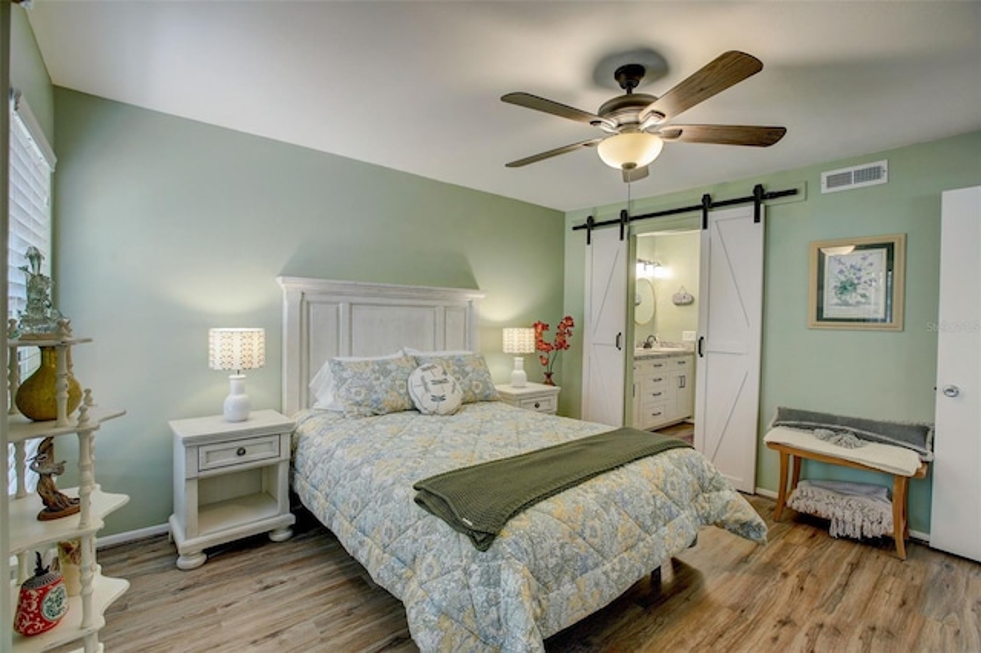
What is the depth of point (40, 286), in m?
1.43
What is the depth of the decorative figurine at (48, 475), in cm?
142.4
